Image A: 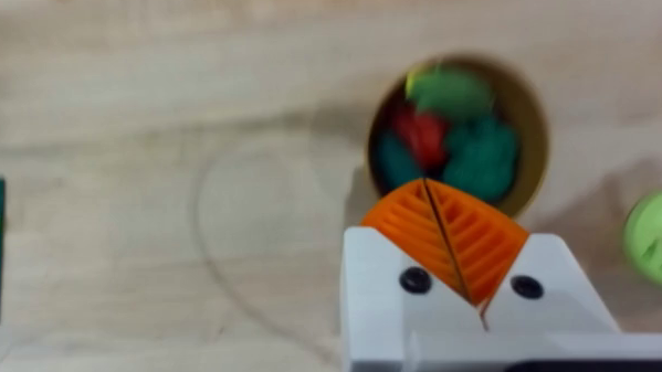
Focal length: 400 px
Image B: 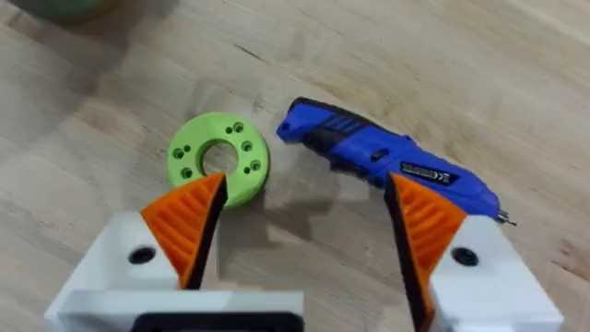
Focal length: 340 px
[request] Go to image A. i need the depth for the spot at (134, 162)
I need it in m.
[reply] 0.416
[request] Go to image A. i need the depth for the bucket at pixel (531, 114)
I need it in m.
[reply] 0.309
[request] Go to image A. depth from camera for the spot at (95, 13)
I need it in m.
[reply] 0.417
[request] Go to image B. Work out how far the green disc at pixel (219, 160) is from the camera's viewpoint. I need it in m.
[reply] 0.298
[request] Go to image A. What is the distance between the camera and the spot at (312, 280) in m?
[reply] 0.404
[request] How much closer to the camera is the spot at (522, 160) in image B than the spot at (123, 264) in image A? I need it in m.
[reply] 0.108
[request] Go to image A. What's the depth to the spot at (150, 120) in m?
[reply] 0.414
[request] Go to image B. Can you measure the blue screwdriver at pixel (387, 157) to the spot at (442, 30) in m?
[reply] 0.159
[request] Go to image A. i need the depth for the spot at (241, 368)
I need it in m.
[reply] 0.411
